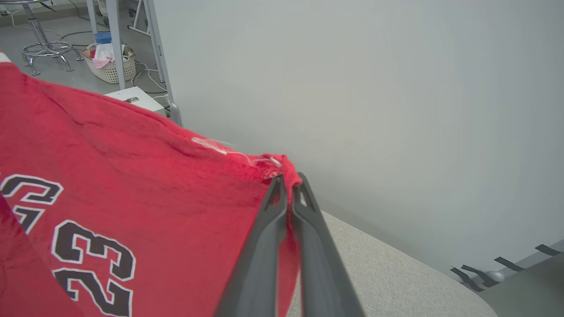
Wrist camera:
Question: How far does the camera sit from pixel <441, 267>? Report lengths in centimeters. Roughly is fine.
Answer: 62 cm

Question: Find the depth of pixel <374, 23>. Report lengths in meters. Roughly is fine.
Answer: 0.39 m

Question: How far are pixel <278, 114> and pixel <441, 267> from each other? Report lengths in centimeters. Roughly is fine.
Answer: 66 cm

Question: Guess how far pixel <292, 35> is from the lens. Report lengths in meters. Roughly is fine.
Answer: 0.47 m

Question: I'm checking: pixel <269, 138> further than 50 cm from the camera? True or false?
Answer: true

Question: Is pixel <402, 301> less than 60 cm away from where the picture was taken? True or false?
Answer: true

